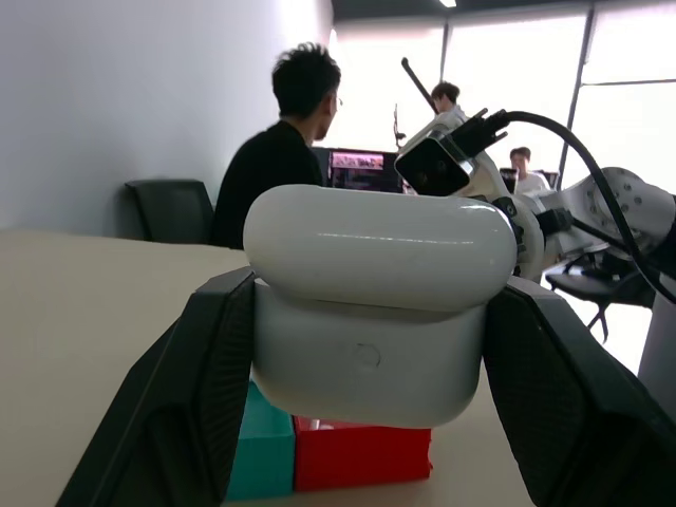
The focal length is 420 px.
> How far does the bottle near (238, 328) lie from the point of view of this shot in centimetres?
not in the image
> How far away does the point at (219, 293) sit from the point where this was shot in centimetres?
8.0
